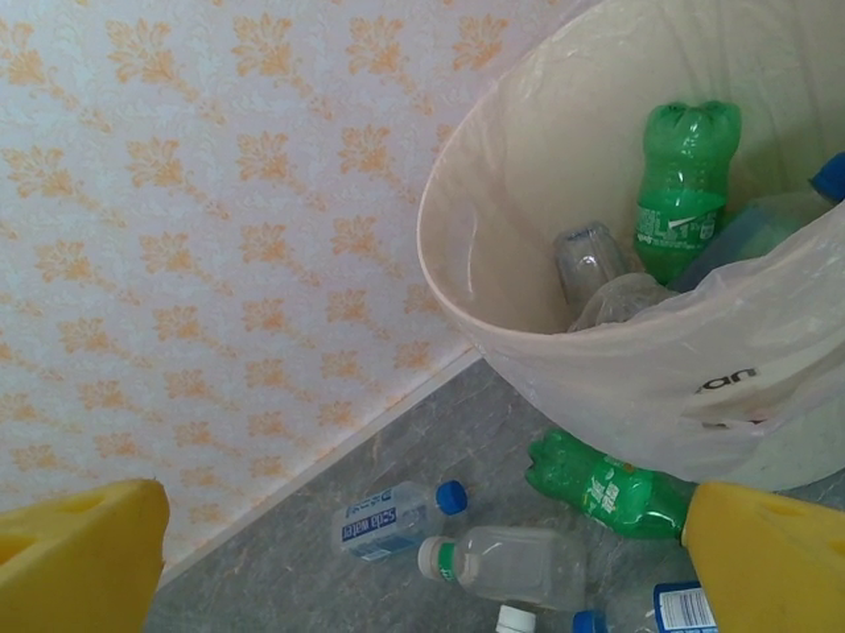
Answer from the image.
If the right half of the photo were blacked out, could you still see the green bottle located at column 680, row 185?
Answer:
no
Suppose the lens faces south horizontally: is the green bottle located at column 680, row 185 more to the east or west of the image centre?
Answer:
west
